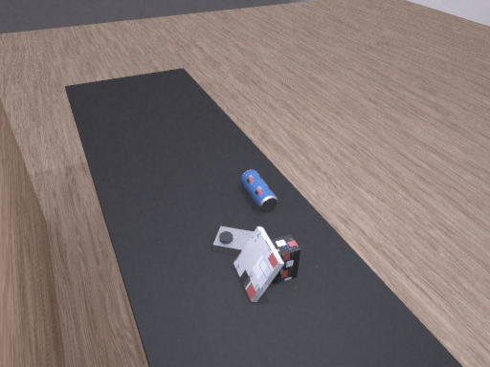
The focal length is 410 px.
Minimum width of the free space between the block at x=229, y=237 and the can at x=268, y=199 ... 8.7 centimetres
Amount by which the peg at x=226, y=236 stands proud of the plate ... 1.1 centimetres
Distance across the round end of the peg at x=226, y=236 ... 3.2 centimetres
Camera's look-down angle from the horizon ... 37°
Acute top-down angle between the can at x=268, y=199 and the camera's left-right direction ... 67°
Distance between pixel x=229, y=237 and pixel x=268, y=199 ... 15.7 centimetres
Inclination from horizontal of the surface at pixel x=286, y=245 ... 0°
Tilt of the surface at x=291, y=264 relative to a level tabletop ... 90°
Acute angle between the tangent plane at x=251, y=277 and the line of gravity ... 30°
